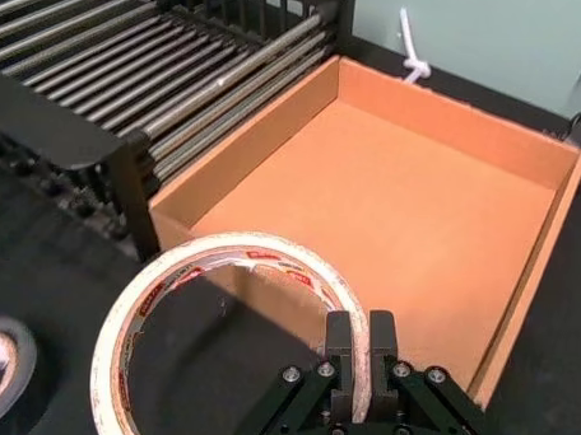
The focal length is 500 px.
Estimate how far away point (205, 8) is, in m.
0.470
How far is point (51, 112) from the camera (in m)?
0.257
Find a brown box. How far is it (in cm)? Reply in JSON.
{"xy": [431, 199], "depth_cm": 34.5}
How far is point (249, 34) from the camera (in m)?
0.459
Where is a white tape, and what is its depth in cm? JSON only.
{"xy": [250, 249], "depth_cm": 19.4}
